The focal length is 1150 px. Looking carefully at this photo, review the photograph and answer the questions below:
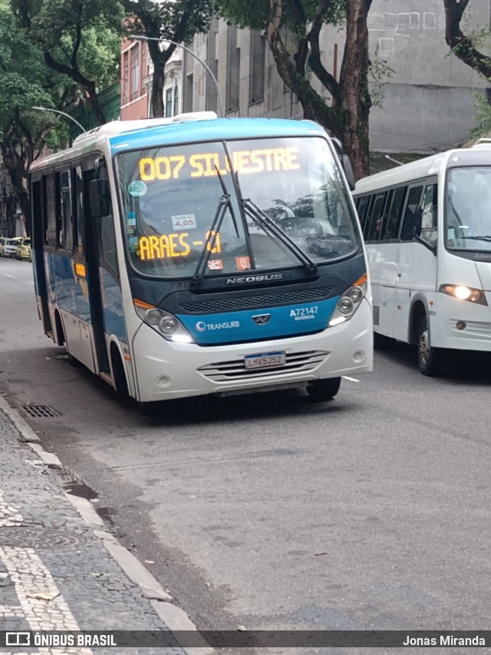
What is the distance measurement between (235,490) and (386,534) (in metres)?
1.57

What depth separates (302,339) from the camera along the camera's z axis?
10531 mm

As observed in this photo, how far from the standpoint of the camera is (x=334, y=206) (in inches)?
429

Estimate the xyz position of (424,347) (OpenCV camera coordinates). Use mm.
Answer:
(2217, 247, 14242)

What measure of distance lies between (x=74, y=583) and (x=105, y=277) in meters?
6.27

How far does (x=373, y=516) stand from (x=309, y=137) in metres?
5.15

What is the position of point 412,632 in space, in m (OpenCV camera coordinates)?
(0.71, 1.29, 4.87)

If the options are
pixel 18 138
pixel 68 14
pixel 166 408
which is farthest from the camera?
pixel 18 138

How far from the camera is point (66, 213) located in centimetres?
1373

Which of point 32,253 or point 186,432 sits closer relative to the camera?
point 186,432

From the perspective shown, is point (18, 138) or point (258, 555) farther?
point (18, 138)

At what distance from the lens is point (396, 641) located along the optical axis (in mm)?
4773

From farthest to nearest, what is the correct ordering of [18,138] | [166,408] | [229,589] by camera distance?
[18,138] → [166,408] → [229,589]

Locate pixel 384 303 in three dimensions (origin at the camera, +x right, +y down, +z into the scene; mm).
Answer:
(2012, -344, 16625)

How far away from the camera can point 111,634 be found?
15.3 ft

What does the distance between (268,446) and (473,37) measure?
1819cm

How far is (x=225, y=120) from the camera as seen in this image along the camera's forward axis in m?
11.4

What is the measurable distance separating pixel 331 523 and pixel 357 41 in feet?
61.7

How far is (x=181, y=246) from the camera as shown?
10.4 meters

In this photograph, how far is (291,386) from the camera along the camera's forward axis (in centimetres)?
1076

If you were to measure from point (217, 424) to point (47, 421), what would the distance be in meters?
1.79

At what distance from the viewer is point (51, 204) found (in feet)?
48.9

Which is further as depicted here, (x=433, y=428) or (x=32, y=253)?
(x=32, y=253)
